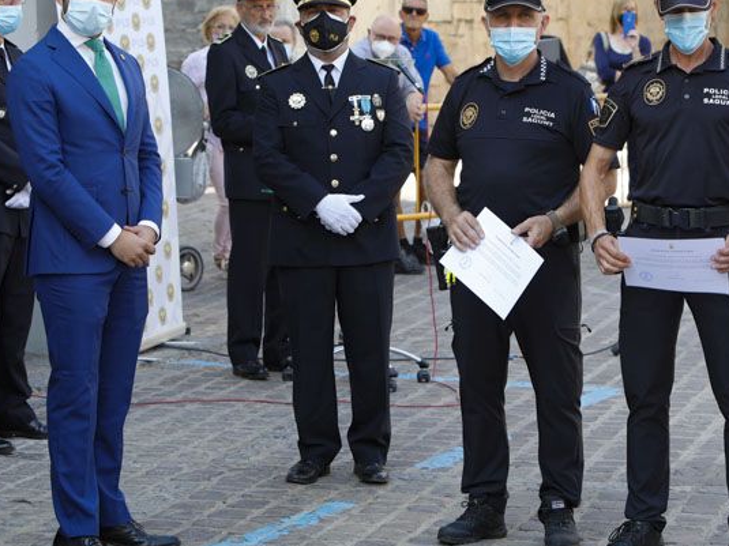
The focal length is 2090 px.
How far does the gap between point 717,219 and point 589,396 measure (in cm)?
357

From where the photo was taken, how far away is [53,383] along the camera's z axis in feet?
23.1

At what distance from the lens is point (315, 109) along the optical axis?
27.5 feet

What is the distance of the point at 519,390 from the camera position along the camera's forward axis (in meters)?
10.4

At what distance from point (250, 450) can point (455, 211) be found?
85.2 inches

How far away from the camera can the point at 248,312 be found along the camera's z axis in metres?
10.8

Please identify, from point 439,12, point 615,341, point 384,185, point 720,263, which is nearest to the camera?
point 720,263

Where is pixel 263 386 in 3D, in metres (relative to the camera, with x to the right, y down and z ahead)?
(-0.51, 0.58, 10.68)

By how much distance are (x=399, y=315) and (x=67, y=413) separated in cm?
622

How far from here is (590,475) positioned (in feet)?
27.5

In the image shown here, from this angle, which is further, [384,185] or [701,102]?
[384,185]

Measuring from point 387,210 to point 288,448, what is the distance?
1.27 metres

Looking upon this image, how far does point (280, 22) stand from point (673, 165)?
8.56 meters

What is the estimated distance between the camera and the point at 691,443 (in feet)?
29.5

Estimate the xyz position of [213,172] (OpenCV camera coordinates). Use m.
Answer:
(-1.03, -0.69, 14.33)

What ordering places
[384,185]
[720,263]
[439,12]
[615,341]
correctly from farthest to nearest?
[439,12] > [615,341] > [384,185] > [720,263]

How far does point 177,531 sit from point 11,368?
205 centimetres

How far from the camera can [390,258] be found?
8.51 m

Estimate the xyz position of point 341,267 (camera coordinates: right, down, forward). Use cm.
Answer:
(-9, -2, 844)

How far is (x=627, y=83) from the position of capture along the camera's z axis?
6.89 metres

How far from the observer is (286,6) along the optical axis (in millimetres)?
20955

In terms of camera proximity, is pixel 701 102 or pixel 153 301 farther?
pixel 153 301

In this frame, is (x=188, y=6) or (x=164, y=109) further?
(x=188, y=6)
